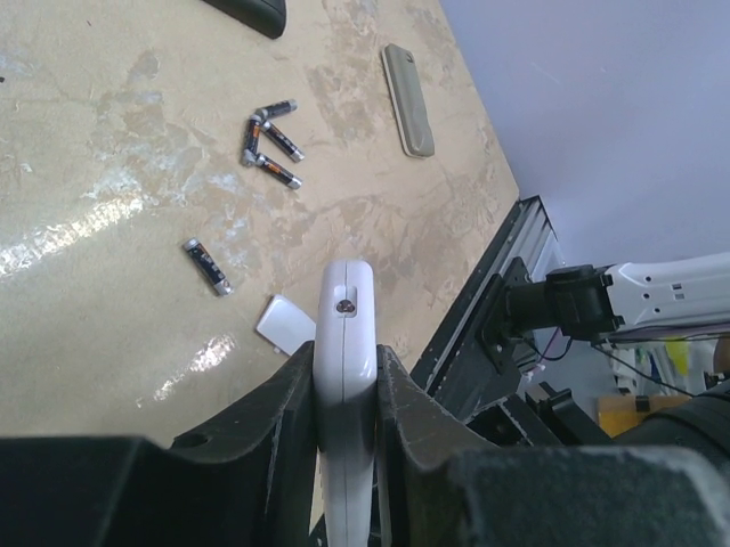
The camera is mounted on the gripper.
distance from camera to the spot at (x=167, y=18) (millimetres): 312
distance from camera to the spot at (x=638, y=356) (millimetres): 923
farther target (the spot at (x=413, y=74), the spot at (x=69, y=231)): spot at (x=413, y=74)
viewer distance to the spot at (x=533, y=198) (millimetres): 812
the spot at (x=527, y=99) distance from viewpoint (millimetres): 728
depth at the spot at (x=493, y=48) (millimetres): 711
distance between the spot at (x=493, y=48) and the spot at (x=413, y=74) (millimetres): 265
